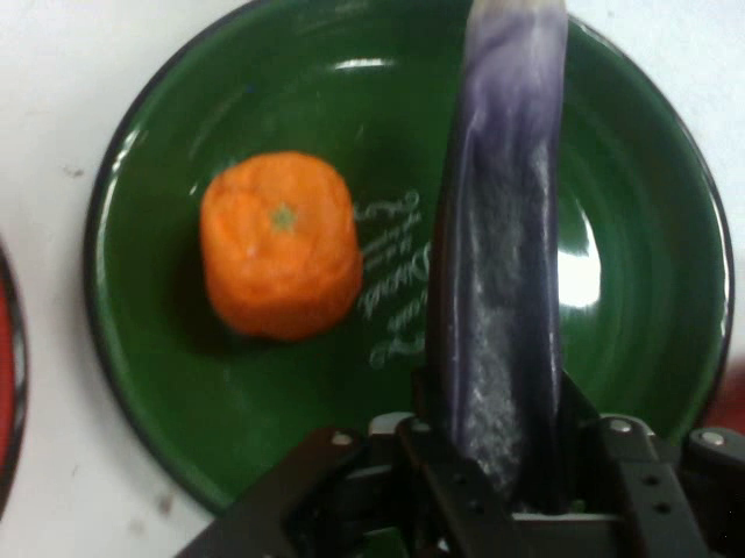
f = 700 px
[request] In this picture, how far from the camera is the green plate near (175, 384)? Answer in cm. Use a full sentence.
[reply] Relative to the camera, the green plate near (175, 384) sits at a depth of 24.1cm.
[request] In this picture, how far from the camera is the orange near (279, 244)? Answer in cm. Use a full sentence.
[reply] Relative to the camera, the orange near (279, 244) sits at a depth of 21.8cm.
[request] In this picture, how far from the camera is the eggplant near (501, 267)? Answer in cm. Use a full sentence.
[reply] Relative to the camera, the eggplant near (501, 267) sits at a depth of 16.3cm.
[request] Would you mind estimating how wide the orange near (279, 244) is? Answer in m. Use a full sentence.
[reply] The orange near (279, 244) has a width of 0.050m.
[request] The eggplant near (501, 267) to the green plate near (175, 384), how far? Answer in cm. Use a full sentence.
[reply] The vector from the eggplant near (501, 267) to the green plate near (175, 384) has a length of 13.0cm.
